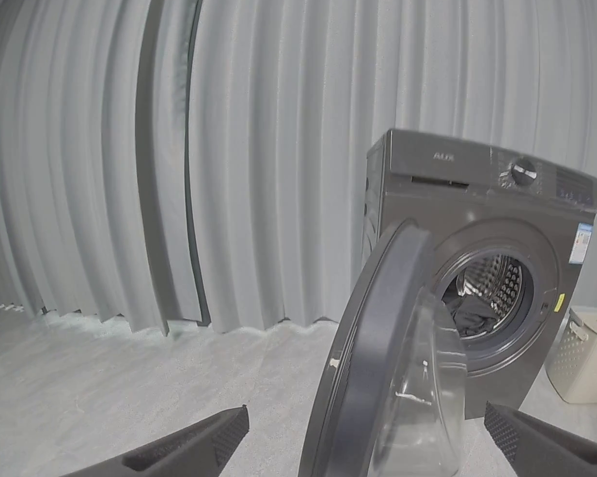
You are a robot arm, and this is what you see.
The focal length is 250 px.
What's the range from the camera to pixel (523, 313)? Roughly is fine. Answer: Approximately 49 centimeters
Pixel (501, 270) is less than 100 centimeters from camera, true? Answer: Yes
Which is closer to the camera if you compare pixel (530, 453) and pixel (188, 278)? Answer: Pixel (530, 453)
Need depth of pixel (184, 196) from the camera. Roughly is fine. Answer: Approximately 108 centimeters
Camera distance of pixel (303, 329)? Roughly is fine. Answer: Approximately 126 centimeters
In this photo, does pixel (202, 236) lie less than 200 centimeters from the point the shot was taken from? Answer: Yes
